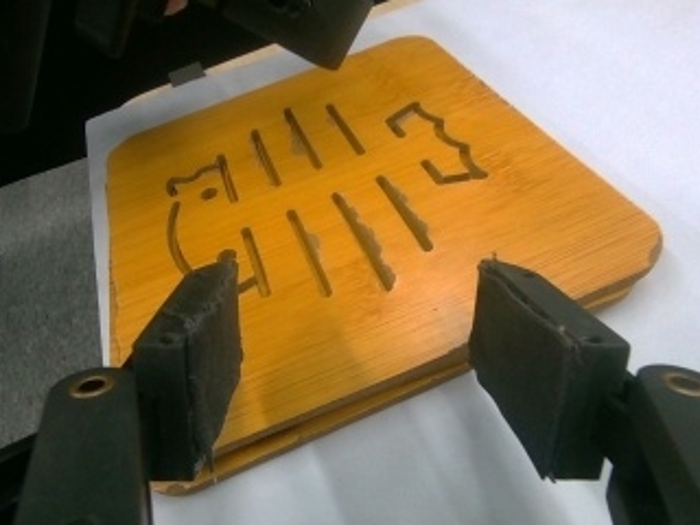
Taking depth into account, what's the distance between the surface at [337, 333] and the surface at [421, 82]?
A: 23.3 centimeters B: 48.9 centimeters C: 5.3 centimeters D: 11.1 centimeters
D
I need to know which is nearer the camera, the surface at [114, 33] or the surface at [38, 235].
A: the surface at [114, 33] B: the surface at [38, 235]
A
What's the distance from my viewpoint to the surface at [337, 333]?
A: 50.3 centimeters B: 12.0 centimeters C: 24.6 centimeters
B
I'd like the distance from the camera to the surface at [421, 82].
A: 70.8 centimeters B: 9.3 centimeters C: 36.0 centimeters D: 18.3 centimeters
D
How far into the scene is the surface at [25, 160], counting from the camera?
A: 386.1 centimeters B: 200.0 centimeters C: 103.6 centimeters D: 745.3 centimeters
C
How far does the camera sit from the surface at [165, 359]?
A: 4.5 centimeters B: 6.5 centimeters
B
Need depth of the surface at [73, 149] from the camera.
A: 64.1 centimeters B: 106.9 centimeters C: 297.9 centimeters D: 178.5 centimeters
B
